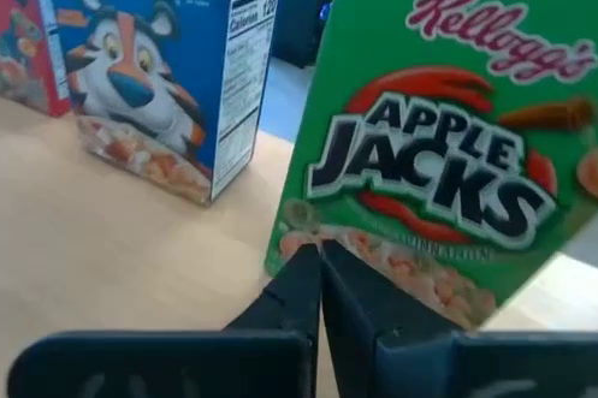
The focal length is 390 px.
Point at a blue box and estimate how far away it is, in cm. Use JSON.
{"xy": [166, 31], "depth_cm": 12.6}
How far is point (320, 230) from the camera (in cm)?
12.8
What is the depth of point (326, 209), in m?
0.123
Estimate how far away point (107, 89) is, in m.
0.152
